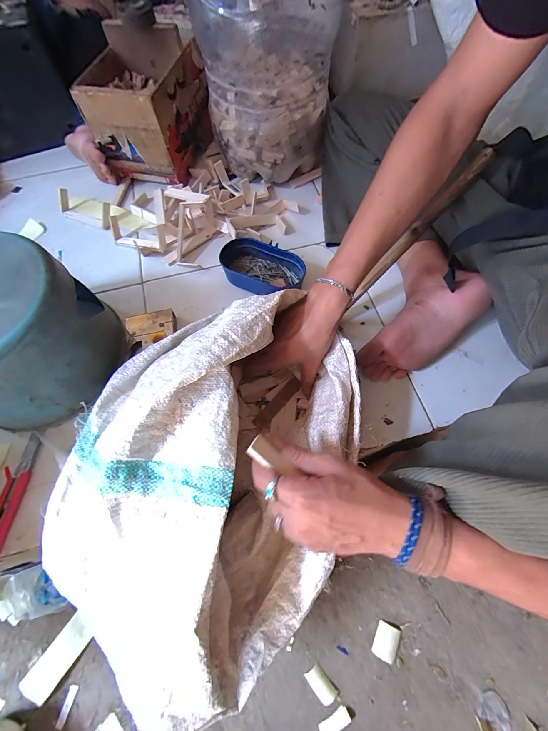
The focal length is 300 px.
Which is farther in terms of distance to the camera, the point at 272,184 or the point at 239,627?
the point at 272,184

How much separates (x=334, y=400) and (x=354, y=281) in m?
0.15

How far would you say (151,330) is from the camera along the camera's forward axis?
19.42 inches

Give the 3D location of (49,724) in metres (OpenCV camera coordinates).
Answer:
(-0.297, 0.474, 0.402)

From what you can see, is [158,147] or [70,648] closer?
[70,648]

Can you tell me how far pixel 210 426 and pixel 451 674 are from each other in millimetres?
537

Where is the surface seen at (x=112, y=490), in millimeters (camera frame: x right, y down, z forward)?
(-151, 117, 283)

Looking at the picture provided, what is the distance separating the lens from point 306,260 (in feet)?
1.92

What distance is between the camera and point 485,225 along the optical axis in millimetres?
363

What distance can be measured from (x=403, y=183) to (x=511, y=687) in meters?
0.71

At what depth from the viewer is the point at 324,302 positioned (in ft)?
1.18

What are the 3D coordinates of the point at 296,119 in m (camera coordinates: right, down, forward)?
(0.043, -0.458, 0.551)

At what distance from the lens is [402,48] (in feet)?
1.94

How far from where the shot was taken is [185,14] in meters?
0.66

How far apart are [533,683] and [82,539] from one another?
2.169 feet

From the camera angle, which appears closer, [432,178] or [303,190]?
[432,178]

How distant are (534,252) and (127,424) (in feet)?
1.44

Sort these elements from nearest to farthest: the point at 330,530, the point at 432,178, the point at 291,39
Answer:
the point at 330,530 → the point at 432,178 → the point at 291,39

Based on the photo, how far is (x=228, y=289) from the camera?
55.9 centimetres

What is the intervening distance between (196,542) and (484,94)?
0.49 m

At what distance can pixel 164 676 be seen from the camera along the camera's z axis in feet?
0.86

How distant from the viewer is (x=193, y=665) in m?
0.25

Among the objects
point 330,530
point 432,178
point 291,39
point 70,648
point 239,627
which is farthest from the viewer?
point 291,39
